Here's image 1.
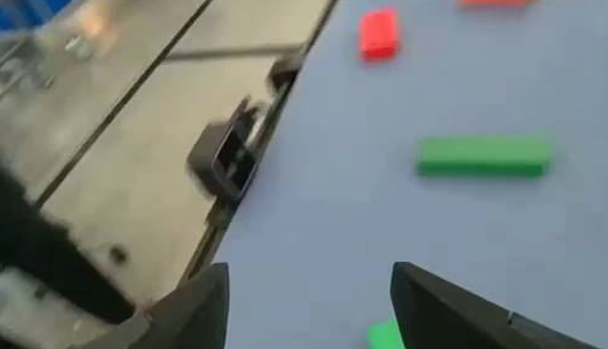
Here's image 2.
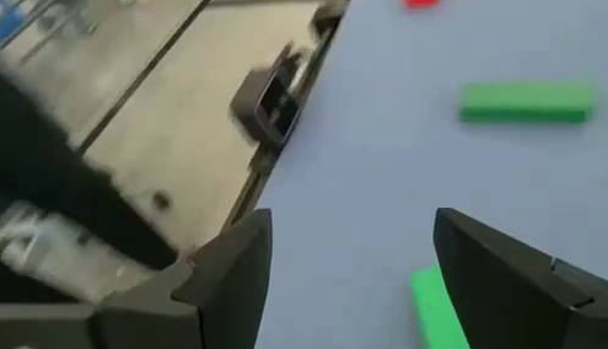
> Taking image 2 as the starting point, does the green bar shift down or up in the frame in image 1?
down
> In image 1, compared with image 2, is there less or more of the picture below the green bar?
less
